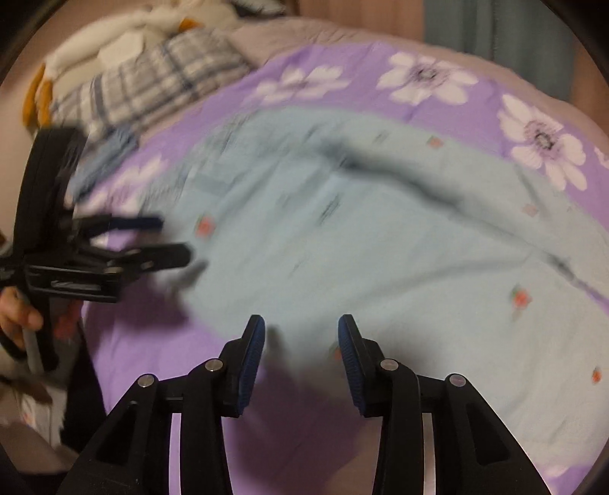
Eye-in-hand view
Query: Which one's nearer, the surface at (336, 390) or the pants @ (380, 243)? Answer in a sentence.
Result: Of the surface at (336, 390) and the pants @ (380, 243), the shallower in depth is the surface at (336, 390).
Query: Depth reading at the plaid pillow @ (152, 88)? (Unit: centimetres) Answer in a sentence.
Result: The camera is separated from the plaid pillow @ (152, 88) by 46.0 cm.
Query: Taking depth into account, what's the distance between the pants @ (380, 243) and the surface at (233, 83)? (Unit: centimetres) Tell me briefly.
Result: Straight-line distance, the pants @ (380, 243) to the surface at (233, 83): 81.4 cm.
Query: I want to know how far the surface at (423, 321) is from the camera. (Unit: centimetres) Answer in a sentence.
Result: The distance between the lens and the surface at (423, 321) is 13.8 cm.
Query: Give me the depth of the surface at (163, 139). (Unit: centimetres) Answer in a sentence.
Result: The distance from the camera to the surface at (163, 139) is 40.8 cm.
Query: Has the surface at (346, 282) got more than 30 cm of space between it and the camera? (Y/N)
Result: N.
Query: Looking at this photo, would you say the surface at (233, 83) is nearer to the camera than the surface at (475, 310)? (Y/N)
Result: N.
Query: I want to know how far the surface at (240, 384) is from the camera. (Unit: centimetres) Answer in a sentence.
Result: The distance from the camera to the surface at (240, 384) is 7.3 cm.
